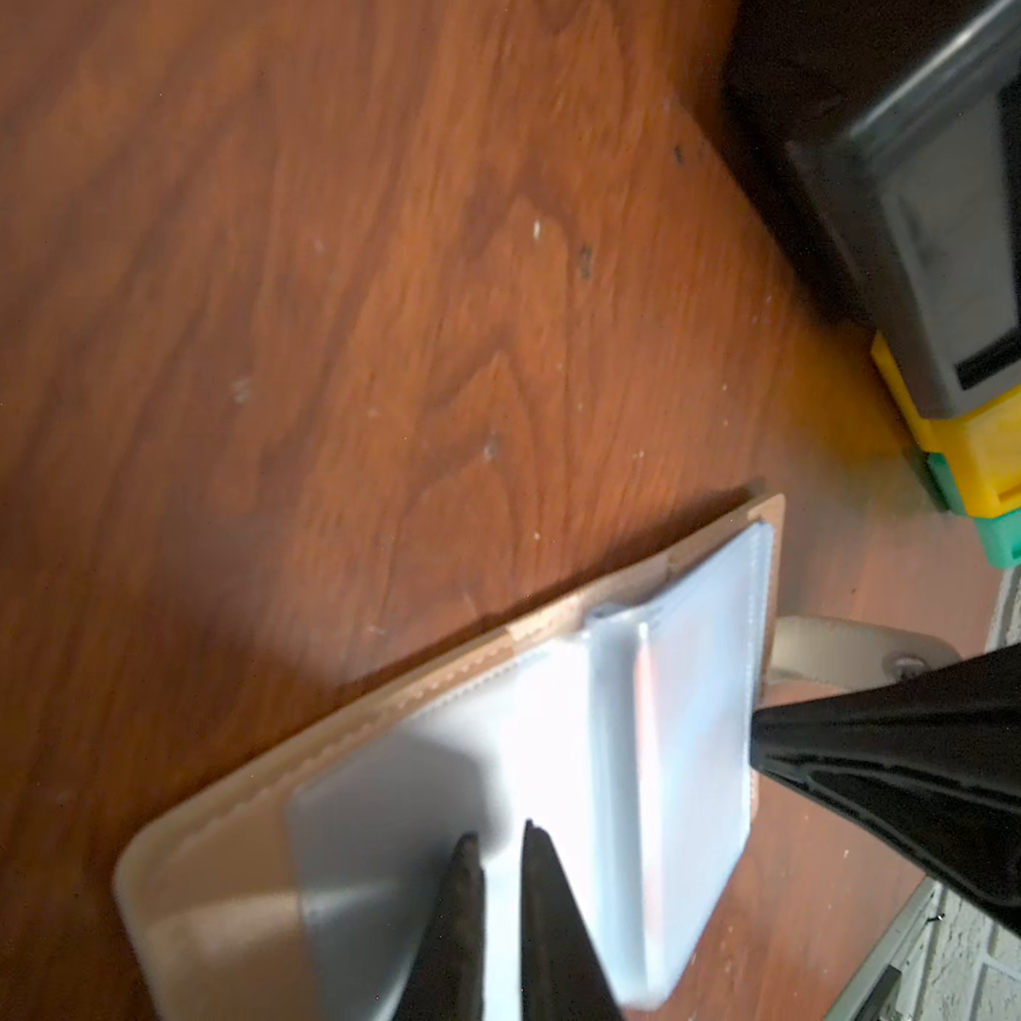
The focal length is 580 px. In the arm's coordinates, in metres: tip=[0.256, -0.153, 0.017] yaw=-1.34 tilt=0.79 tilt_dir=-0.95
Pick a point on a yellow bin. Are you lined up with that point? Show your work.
Yellow bin: at (1007, 456)
Going straight down, the gripper lands at: (468, 835)
Error right in the image: about 0.221 m
Error up in the image: about 0.051 m
Image right, in the arm's axes = (cos(yaw), sin(yaw)) = (cos(-1.34), sin(-1.34)) = (0.229, -0.973)
Image up, in the arm's axes = (-sin(yaw), cos(yaw)) = (0.973, 0.229)
Move = error right * image right + error up * image up = 0.221 * (0.229, -0.973) + 0.051 * (0.973, 0.229) = (0.100, -0.203) m
Goal = tip + move = (0.256, -0.153) + (0.100, -0.203) = (0.356, -0.356) m
Length of the move = sqrt(0.100^2 + (-0.203)^2) = 0.226 m
Lined up (within 0.02 m)? 0.226 >= 0.02, so no
